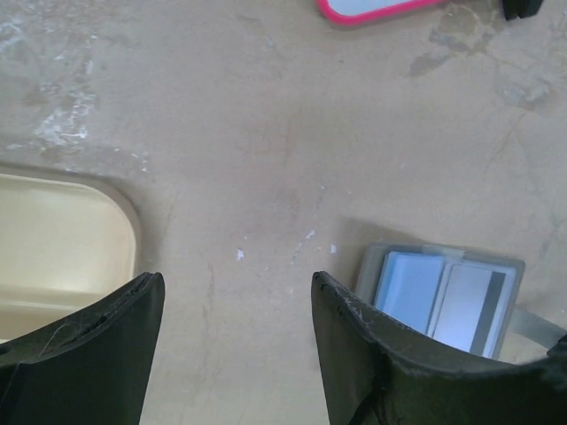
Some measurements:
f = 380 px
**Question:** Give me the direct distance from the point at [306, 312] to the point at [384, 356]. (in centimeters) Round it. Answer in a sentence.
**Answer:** distance from the point at [306, 312] to the point at [384, 356] is roughly 23 centimeters

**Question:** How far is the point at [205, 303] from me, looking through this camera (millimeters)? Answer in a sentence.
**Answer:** Looking through the camera, the point at [205, 303] is about 278 millimeters away.

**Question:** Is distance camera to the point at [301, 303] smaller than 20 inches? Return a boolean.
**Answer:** True

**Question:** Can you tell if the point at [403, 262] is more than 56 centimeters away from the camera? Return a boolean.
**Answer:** False

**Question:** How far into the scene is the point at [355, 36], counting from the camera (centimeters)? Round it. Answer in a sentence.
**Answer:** The depth of the point at [355, 36] is 27 centimeters.

